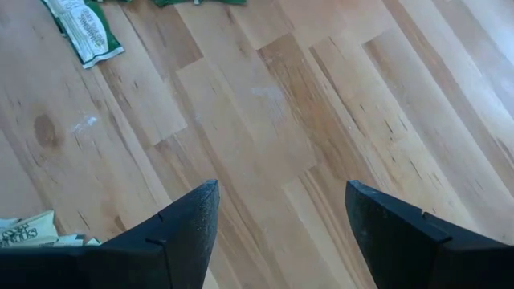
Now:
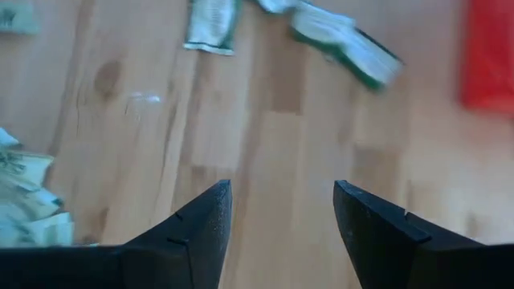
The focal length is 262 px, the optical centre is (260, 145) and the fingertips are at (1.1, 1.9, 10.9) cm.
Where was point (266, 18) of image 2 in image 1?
[129, 4]
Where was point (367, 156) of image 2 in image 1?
[269, 51]
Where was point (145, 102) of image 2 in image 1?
[88, 127]
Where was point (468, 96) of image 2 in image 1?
out of view
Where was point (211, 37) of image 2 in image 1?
[99, 47]
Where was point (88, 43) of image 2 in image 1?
[10, 117]
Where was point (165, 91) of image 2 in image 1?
[95, 109]
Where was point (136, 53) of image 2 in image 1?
[52, 98]
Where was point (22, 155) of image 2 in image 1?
[27, 222]
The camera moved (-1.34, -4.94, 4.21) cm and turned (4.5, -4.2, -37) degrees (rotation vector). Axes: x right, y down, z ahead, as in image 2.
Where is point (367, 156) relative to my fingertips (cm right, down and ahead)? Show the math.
Match in image 1: (269, 51)
Lens distortion: small
With the camera's turn undone = (269, 51) rotated by (-4.5, 4.2, 37) degrees = (335, 101)
Parallax in y = 101 - 156 = -55 px
Pixels from centre = 101 - 145 = -44 px
Depth = (focal length × move down - pixels from centre × move ahead) / parallax = (262 × (-4.94) - (-44) × 4.21) / (-55) = (-1294.28 - (-185.24)) / (-55) = -1109.04 / (-55) = 20.2 cm
Right of the camera = (x - centre x) × depth / focal length = (367 - 260) × 20.2 / 262 = 8.2 cm
Down from the camera = (y - centre y) × depth / focal length = (156 - 145) × 20.2 / 262 = 0.8 cm
From the fingertips = (right, down, depth) - fingertips = (8.2, 0.8, 20.2) - (1.1, 1.9, 10.9) = (7.1, -1.1, 9.3) cm
Between the fingers? no
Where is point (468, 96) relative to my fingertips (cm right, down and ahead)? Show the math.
Match in image 1: out of view, so can't triangulate
Estimated depth ≈ 20.8 cm
Right of the camera ≈ 16.8 cm
Down from the camera ≈ -3.9 cm
From the fingertips = (right, down, depth) - fingertips = (16.8, -3.9, 20.8) - (1.1, 1.9, 10.9) = (15.7, -5.8, 9.9) cm
Between the fingers? no
